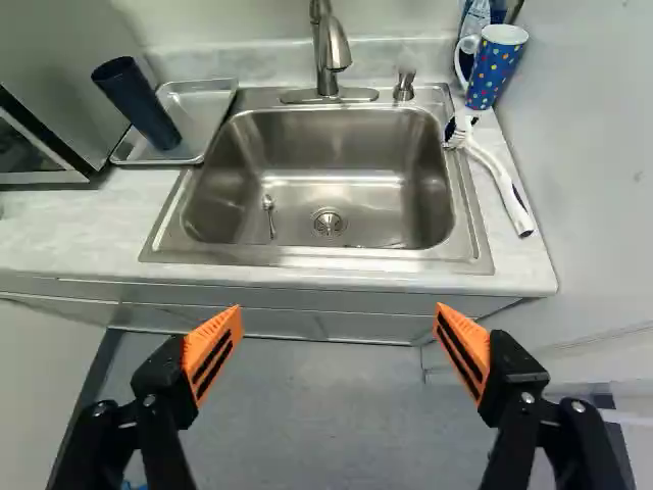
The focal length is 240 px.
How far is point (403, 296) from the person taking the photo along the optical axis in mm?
443

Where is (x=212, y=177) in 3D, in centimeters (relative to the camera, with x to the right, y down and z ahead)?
(-29.4, -18.6, 58.1)

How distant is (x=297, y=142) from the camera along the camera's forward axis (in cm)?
71.0

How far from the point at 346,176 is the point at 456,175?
0.358 meters

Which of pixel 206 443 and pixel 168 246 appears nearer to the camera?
pixel 168 246

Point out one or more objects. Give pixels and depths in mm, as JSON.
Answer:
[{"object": "sink", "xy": [337, 179], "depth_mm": 773}, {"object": "worktop", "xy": [62, 225], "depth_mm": 502}, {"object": "brush", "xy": [500, 186], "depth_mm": 457}, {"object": "faucet", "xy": [331, 50], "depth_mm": 387}, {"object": "dark cup", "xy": [137, 101], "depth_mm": 480}, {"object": "spotted mug", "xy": [496, 67], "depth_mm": 491}]

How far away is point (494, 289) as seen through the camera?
39.2 cm

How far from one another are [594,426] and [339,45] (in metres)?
0.505

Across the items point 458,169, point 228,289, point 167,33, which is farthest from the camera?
point 167,33

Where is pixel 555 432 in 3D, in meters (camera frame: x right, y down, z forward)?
(0.093, 0.075, 0.101)

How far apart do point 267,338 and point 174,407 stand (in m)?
1.172

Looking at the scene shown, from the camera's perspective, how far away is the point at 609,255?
0.990 feet

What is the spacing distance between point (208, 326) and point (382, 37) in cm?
76.1

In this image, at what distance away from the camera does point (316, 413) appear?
1055 millimetres

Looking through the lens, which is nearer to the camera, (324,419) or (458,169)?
(458,169)

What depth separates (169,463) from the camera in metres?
0.082

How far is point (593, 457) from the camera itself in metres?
0.080

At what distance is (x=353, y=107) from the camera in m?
0.622
